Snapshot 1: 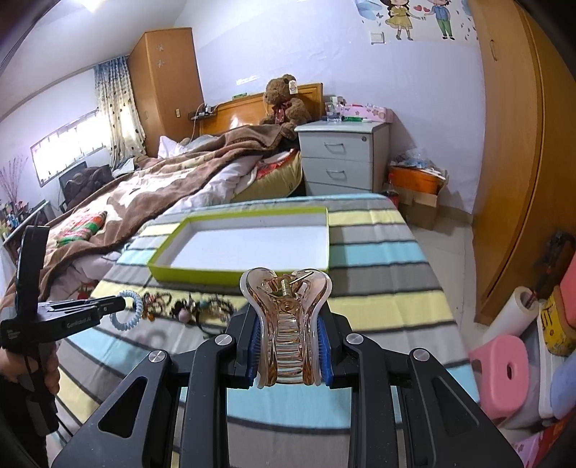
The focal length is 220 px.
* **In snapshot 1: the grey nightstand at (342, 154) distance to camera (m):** 0.97
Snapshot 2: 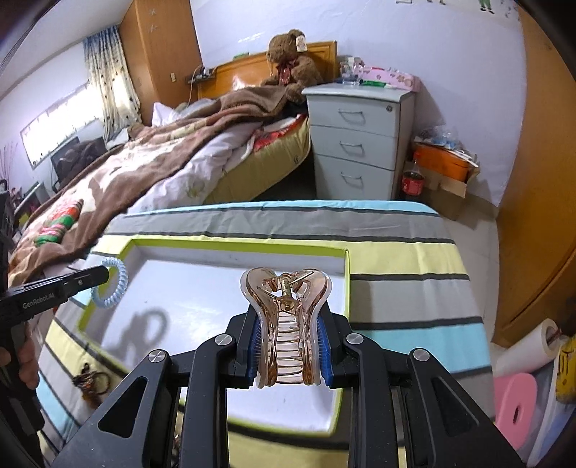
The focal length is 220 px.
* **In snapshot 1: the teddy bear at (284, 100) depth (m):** 1.13
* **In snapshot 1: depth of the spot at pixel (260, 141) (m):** 1.14
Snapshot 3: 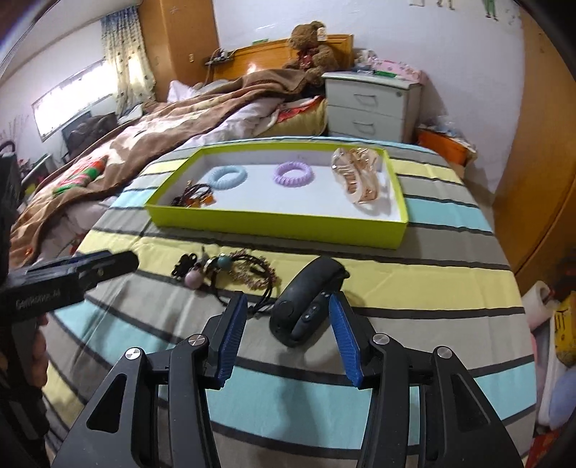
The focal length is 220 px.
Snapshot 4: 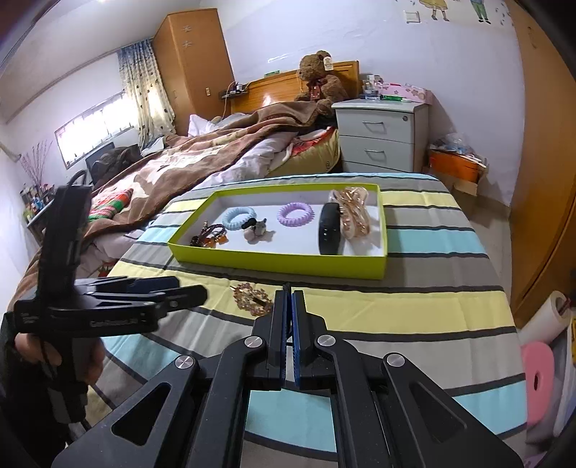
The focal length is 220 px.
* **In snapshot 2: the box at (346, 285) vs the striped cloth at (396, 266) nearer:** box
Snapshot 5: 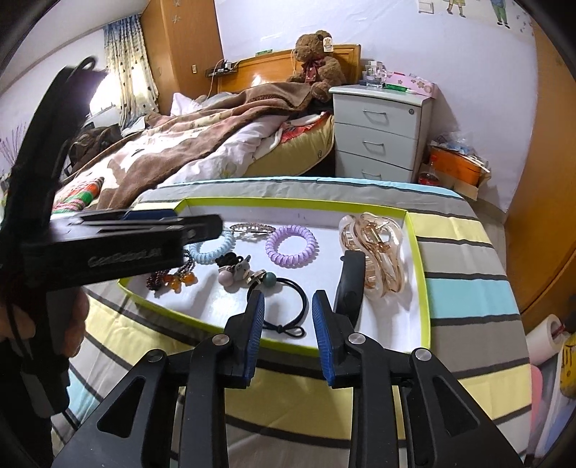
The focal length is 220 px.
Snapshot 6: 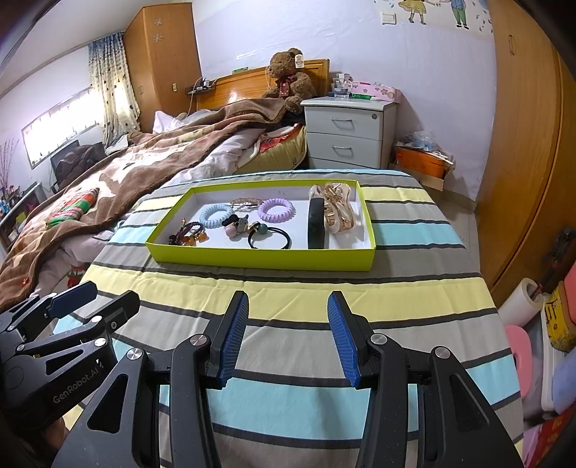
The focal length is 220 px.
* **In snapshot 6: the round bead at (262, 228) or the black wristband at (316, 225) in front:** black wristband
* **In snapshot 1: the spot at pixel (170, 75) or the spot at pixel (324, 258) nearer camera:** spot at pixel (324, 258)
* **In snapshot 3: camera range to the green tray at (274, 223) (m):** 0.19
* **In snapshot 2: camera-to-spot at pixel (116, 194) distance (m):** 0.55
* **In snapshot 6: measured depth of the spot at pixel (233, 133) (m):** 0.82
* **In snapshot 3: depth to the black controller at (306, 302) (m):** 0.11
